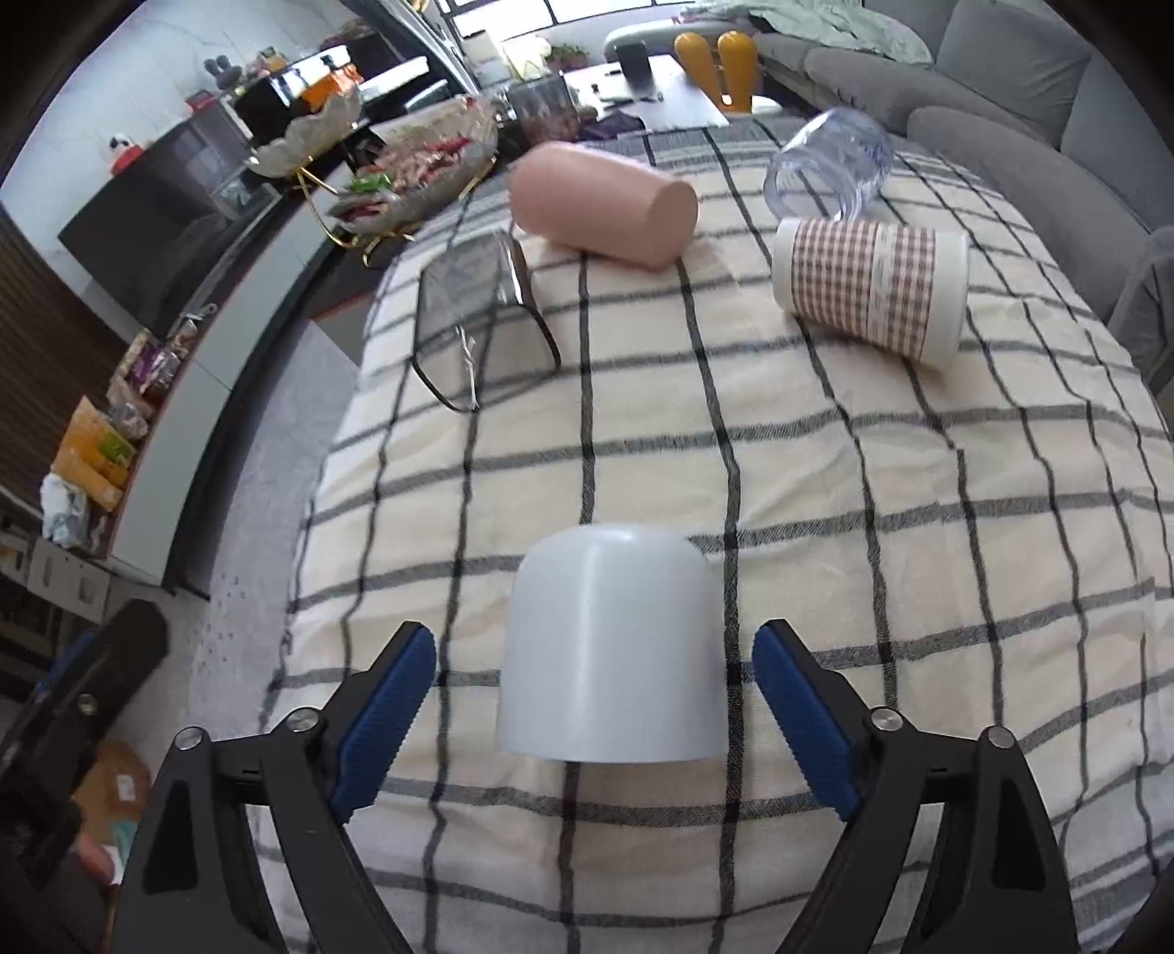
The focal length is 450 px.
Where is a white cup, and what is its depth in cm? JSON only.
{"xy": [608, 652], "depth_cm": 10.7}
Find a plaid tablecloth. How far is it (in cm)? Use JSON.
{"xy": [843, 478], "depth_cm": 16.6}
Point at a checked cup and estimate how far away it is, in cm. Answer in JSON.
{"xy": [872, 287], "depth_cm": 15.0}
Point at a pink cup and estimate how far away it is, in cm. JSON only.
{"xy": [602, 201], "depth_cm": 21.4}
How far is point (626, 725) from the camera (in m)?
0.10
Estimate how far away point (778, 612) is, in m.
0.15
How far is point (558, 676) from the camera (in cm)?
10.6
